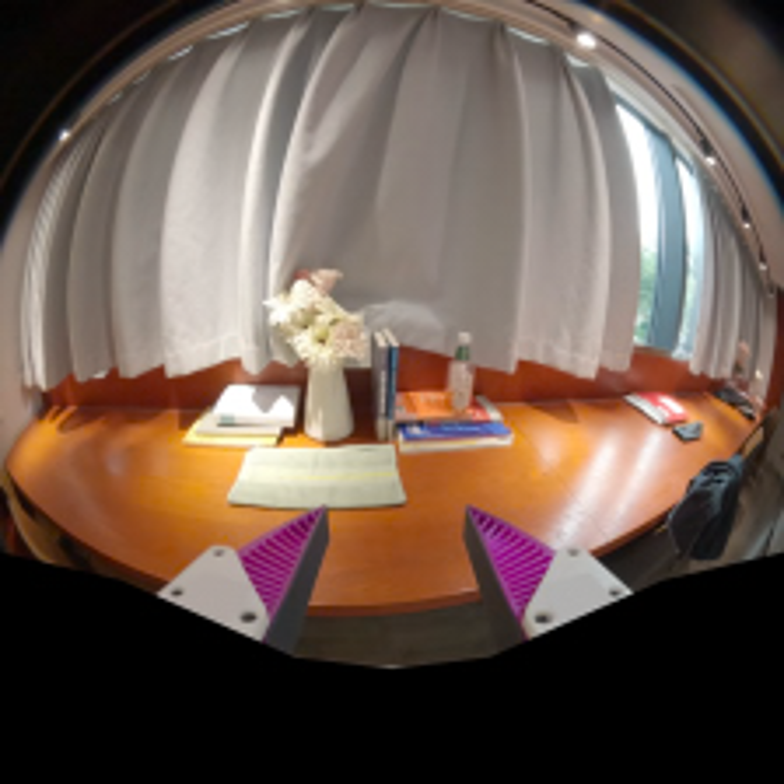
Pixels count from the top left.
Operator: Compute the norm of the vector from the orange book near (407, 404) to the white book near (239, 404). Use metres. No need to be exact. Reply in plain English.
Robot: From the orange book near (407, 404) to the white book near (239, 404) it is 0.45 m.
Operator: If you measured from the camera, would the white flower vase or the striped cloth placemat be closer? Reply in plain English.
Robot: Of the white flower vase and the striped cloth placemat, the lower depth value goes to the striped cloth placemat.
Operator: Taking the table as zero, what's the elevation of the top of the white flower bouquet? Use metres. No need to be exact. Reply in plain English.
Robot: Measured up from the table, the highest point of the white flower bouquet is at 0.38 m.
